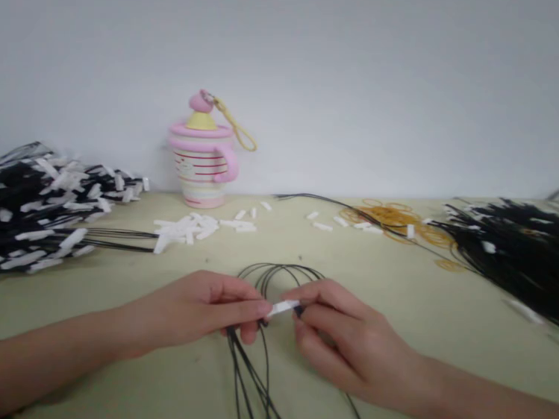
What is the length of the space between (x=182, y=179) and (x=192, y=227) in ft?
0.341

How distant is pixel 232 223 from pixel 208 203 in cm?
7.3

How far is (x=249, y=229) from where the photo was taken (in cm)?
36.1

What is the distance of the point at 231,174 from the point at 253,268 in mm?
168

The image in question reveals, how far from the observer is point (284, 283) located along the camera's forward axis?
26.6cm

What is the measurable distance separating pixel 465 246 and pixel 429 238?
0.172 feet

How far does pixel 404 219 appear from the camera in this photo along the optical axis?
1.528 feet

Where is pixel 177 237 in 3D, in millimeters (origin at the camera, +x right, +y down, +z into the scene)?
(-139, 51, 310)

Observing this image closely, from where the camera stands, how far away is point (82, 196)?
1.117 ft

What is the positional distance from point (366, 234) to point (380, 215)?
0.096 meters

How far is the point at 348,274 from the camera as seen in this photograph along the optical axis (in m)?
0.297

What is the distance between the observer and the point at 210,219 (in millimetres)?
368

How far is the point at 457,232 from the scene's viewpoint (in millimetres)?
436

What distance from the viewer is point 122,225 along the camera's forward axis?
0.318m

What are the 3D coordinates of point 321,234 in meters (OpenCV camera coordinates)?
(0.065, 0.053, 0.373)

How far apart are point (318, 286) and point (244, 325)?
71 mm

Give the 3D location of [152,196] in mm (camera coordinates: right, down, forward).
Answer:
(-239, -32, 428)

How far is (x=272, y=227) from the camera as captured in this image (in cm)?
37.5
